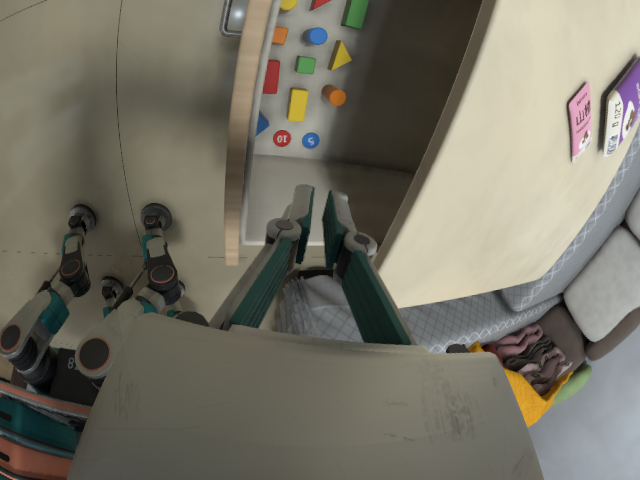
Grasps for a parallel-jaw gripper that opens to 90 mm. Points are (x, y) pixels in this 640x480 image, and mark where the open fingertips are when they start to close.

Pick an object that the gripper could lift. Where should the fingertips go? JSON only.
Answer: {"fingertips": [[324, 105], [341, 83]]}

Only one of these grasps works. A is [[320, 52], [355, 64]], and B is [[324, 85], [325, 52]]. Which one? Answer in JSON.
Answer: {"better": "A", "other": "slips"}

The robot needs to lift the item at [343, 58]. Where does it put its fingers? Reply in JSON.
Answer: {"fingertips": [[328, 73], [340, 37]]}

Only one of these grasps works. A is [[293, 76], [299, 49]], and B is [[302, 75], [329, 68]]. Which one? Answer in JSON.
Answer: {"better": "A", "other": "finger_hits_object"}

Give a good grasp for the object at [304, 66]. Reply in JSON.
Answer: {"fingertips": [[289, 61], [318, 66]]}

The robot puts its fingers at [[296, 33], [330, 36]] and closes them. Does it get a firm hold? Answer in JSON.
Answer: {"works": true}

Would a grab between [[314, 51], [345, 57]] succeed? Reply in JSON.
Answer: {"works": false, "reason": "finger_hits_object"}

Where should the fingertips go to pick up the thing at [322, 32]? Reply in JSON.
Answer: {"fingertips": [[312, 22], [314, 50]]}

